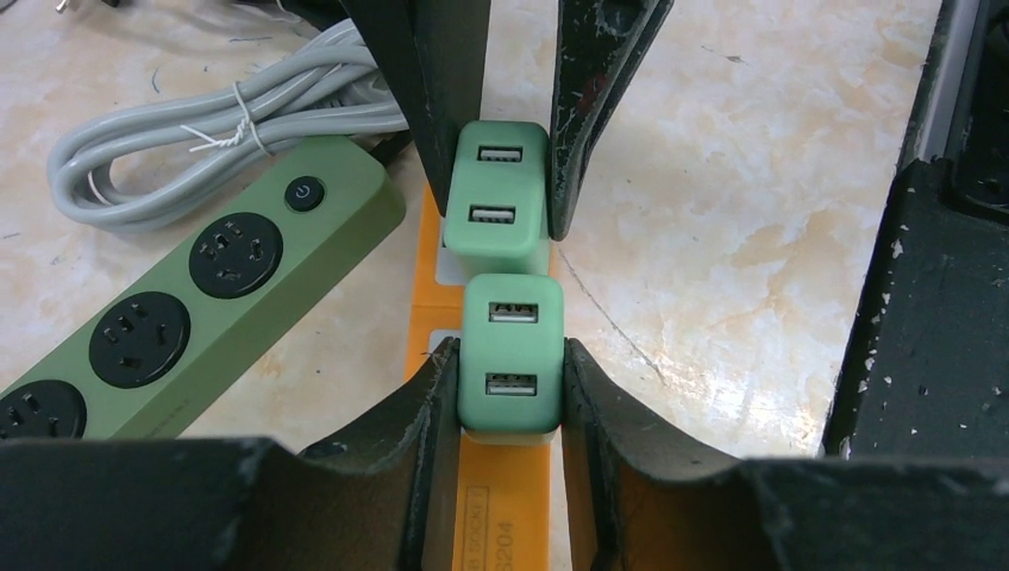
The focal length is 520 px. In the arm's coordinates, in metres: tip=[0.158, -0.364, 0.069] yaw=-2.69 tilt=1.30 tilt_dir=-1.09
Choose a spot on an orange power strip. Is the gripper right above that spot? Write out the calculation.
Orange power strip: pixel (502, 500)
Going straight down, the gripper lands at: (512, 352)
Gap right in the picture ≈ -0.004 m
Gap up in the picture ≈ -0.039 m
Picture right, in the arm's axes = (cos(yaw), sin(yaw)) = (cos(-2.69), sin(-2.69)) = (-0.900, -0.436)
Picture up, in the arm's axes = (-sin(yaw), cos(yaw)) = (0.436, -0.900)
Move = gap right × picture right + gap up × picture up = -0.004 × (-0.900, -0.436) + (-0.039) × (0.436, -0.900) = (-0.013, 0.037) m
New position = tip + move = (0.158, -0.364) + (-0.013, 0.037) = (0.145, -0.327) m
Length of the move = √((-0.013)² + 0.037²) = 0.039 m
Lined up (within 0.02 m)? 0.039 ≥ 0.02, so no
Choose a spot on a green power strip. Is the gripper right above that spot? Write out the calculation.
Green power strip: pixel (158, 353)
Going straight down, the gripper lands at: (512, 352)
Gap right in the picture ≈ -0.129 m
Gap up in the picture ≈ 0.008 m
Picture right, in the arm's axes = (cos(yaw), sin(yaw)) = (cos(-2.69), sin(-2.69)) = (-0.900, -0.436)
Picture up, in the arm's axes = (-sin(yaw), cos(yaw)) = (0.436, -0.900)
Move = gap right × picture right + gap up × picture up = -0.129 × (-0.900, -0.436) + 0.008 × (0.436, -0.900) = (0.120, 0.049) m
New position = tip + move = (0.158, -0.364) + (0.120, 0.049) = (0.278, -0.315) m
Length of the move = √(0.120² + 0.049²) = 0.130 m
Lined up (within 0.02 m)? 0.130 ≥ 0.02, so no
